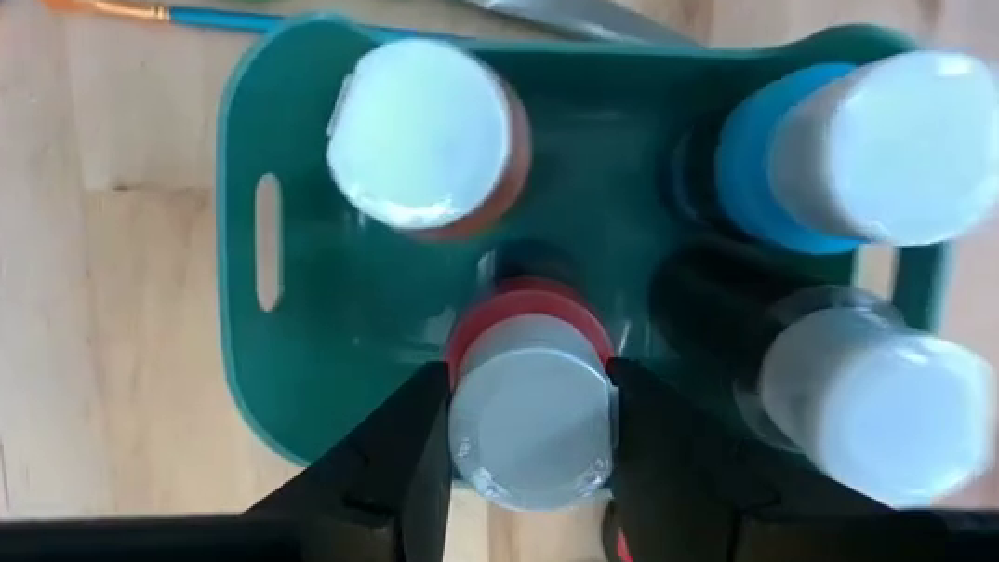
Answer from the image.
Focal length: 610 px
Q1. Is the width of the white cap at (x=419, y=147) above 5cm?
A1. nope

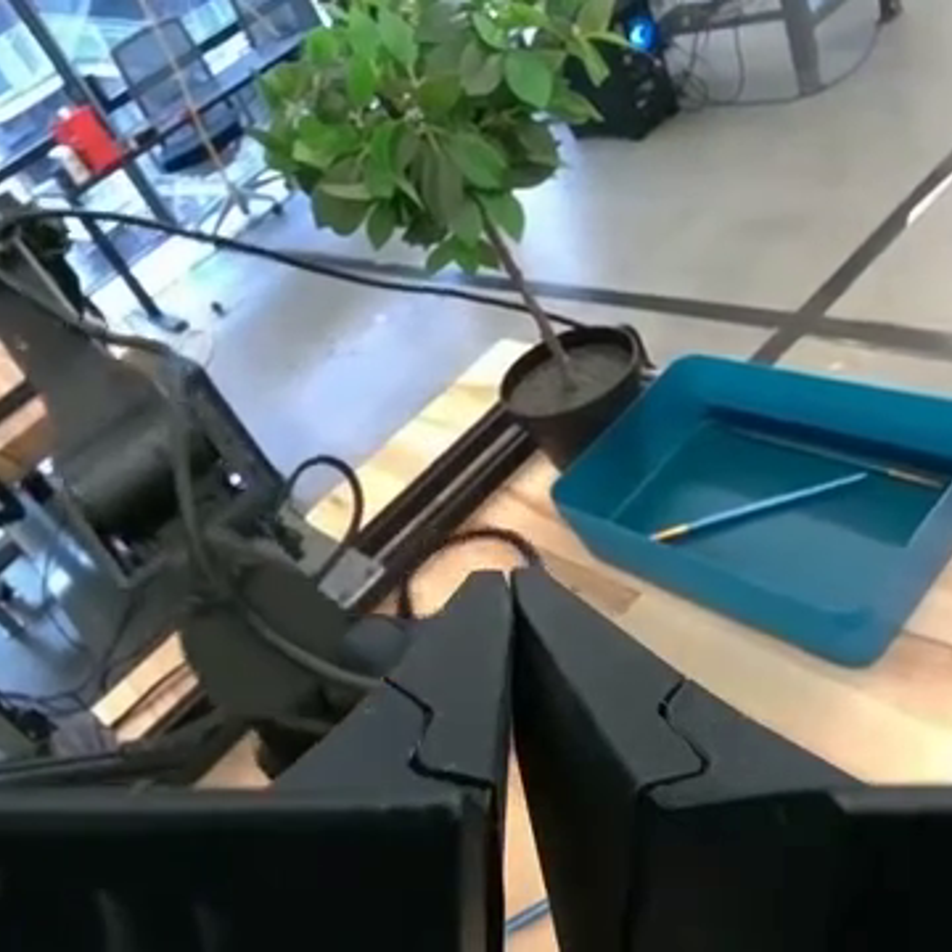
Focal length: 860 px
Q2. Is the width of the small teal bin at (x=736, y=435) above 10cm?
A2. yep

